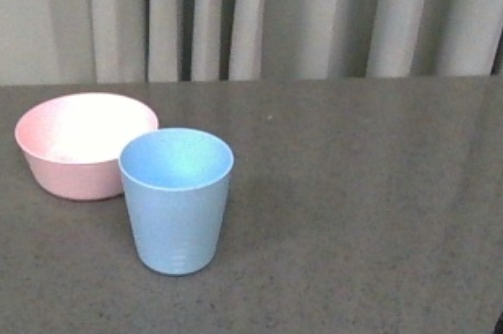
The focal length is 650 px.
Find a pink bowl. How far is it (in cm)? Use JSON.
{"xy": [70, 137], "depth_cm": 58.4}
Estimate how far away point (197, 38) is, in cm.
68.8
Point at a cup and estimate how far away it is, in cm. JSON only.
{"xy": [176, 169], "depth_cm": 46.8}
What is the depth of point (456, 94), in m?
0.68
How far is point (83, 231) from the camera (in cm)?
49.0
